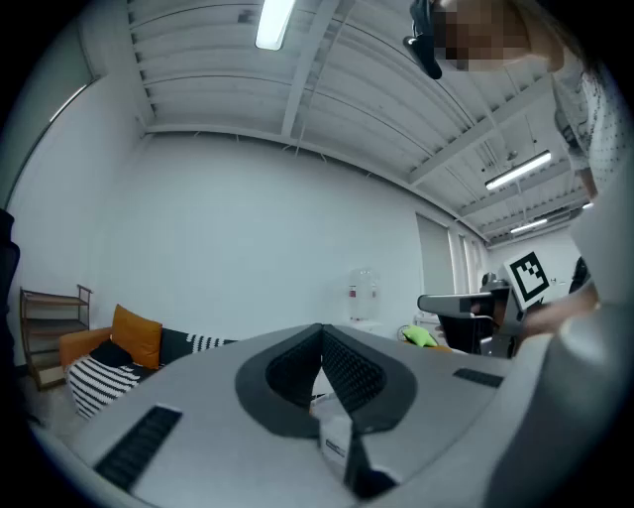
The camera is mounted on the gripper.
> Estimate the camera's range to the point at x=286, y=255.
133 centimeters
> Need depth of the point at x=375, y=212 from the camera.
183 centimeters
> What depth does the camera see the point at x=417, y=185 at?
205 centimeters
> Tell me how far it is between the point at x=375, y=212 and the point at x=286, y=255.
127 centimeters
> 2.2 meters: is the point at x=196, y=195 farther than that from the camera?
No
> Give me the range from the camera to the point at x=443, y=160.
140 centimeters
